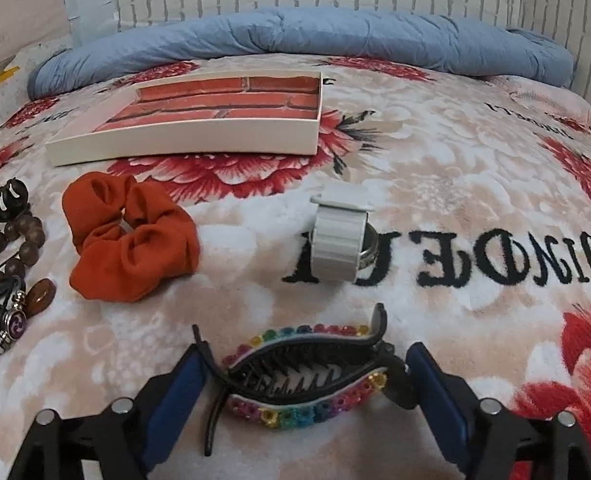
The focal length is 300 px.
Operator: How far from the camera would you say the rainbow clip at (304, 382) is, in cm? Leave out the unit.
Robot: 10.3
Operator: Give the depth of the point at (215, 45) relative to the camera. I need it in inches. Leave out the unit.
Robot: 28.1
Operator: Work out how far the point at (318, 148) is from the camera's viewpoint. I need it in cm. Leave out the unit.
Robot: 28.0
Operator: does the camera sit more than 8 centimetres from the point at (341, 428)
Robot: yep
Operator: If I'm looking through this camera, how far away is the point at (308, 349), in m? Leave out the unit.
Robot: 0.106
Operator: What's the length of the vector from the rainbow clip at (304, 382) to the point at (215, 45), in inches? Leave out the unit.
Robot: 35.7
